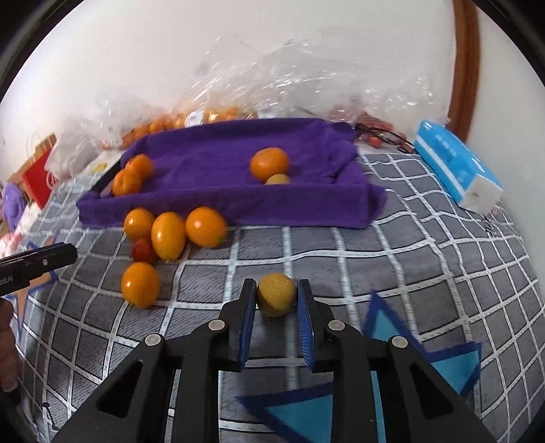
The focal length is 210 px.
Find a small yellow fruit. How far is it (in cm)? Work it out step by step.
Location: (276, 294)
Endpoints: (276, 272), (276, 317)
Apparent size = 317 - 272 = 45 px
Real size ≈ 2.5 cm
Distance = focal length × real size / apparent size = 210 × 2.5 / 45 = 11.7 cm
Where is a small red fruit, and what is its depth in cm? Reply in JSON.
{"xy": [143, 250], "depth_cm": 14.7}
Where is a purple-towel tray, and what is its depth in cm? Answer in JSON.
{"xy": [238, 208], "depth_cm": 17.3}
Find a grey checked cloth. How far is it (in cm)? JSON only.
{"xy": [408, 255], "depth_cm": 14.6}
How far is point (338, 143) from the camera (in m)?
0.223
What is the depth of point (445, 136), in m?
0.208
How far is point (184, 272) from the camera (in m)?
0.151
